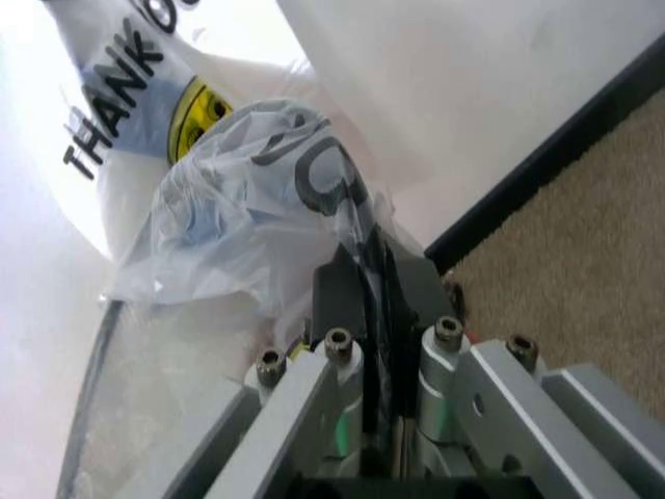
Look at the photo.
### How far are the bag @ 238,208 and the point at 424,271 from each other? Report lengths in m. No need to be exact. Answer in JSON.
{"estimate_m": 0.08}

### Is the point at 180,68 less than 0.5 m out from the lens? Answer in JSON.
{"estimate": true}

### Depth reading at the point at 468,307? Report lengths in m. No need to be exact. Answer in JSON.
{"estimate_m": 0.48}

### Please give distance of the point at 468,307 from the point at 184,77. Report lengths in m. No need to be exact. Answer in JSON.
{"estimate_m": 0.42}

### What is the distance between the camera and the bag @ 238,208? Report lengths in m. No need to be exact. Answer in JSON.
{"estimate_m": 0.15}

